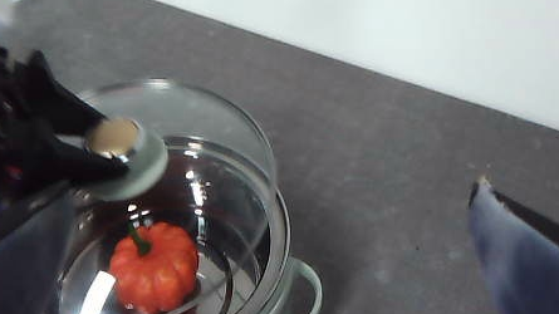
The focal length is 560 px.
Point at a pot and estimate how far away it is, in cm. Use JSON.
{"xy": [276, 290], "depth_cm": 45.6}
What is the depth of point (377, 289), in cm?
60.6
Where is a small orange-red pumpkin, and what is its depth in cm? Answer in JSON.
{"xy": [153, 265], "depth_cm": 49.7}
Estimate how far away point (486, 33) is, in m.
0.780
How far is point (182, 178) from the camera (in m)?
0.577
